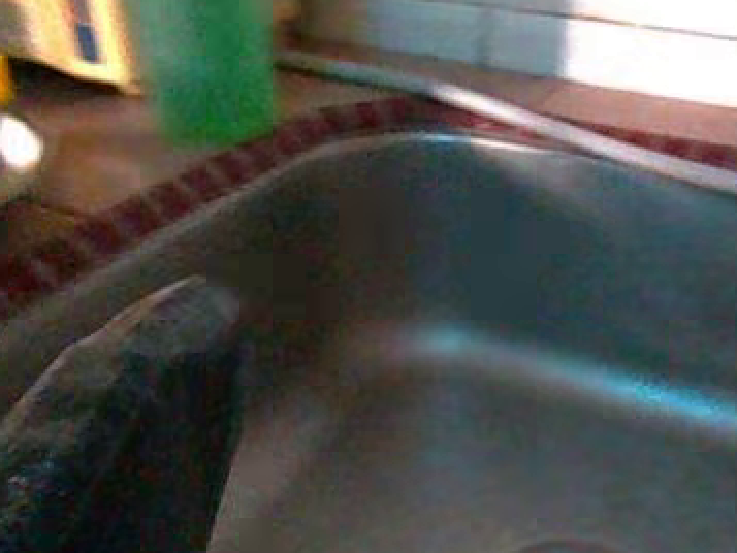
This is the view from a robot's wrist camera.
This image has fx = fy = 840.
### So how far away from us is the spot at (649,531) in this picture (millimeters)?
384 mm

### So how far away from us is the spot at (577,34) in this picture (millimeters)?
476 mm

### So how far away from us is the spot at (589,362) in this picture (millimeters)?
455 mm

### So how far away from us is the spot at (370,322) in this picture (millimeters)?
485 mm

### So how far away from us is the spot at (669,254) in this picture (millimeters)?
403 mm

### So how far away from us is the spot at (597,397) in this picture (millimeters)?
451 mm

